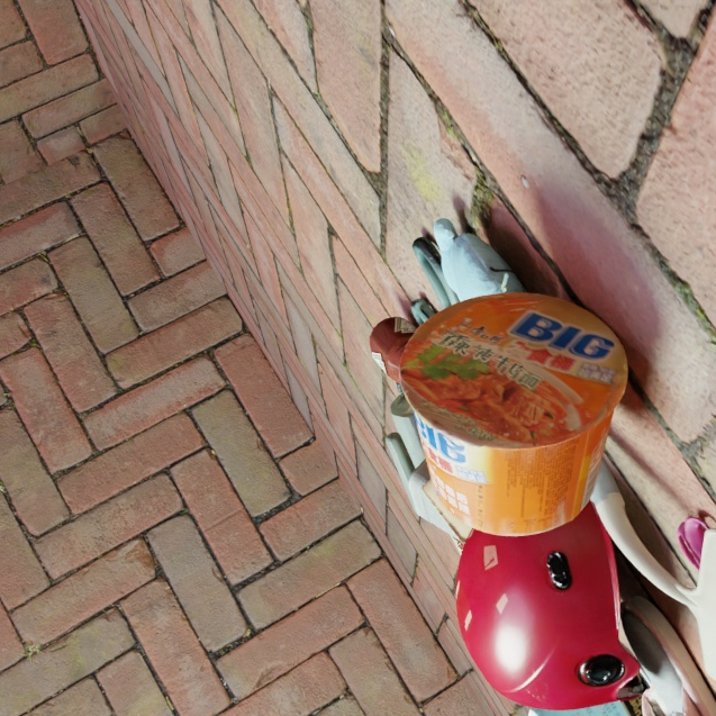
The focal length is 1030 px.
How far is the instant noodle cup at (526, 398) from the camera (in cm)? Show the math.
Edge pixels: (513, 293), (513, 536)
Actual size ≈ 16.8 cm
Size in pixels = 536 - 293 = 243 px
Depth = focal length * actual size / size in pixels = 1030 * 16.8 / 243 = 71.2 cm
